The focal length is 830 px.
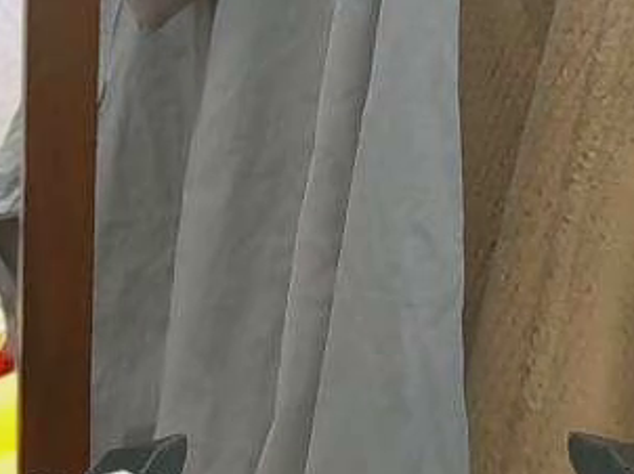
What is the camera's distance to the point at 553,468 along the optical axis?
0.818 feet

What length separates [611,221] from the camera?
10.06 inches

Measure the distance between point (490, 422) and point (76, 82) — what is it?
0.272m

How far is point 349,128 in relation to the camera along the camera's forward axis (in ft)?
0.753

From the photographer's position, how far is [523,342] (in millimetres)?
256

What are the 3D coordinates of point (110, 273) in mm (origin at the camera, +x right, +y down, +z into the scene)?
(-108, 19, 436)

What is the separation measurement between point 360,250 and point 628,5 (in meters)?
0.123

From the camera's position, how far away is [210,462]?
335 millimetres

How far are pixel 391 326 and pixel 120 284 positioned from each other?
25.4cm

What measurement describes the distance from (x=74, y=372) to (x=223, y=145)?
0.166 metres

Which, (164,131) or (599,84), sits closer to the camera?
(599,84)

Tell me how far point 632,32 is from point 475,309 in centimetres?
10.1

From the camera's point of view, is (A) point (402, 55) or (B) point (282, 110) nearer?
(A) point (402, 55)

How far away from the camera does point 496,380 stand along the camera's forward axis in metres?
0.258

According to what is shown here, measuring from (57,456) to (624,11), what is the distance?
339mm

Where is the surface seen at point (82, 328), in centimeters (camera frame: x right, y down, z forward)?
(-11.9, 4.7, 42.3)

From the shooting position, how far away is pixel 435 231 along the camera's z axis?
8.37 inches

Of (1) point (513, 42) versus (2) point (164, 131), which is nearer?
(1) point (513, 42)

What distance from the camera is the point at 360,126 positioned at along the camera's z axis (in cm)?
22.9

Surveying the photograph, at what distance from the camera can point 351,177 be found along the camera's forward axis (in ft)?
0.756

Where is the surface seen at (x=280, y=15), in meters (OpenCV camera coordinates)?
(-0.014, -0.083, 0.315)
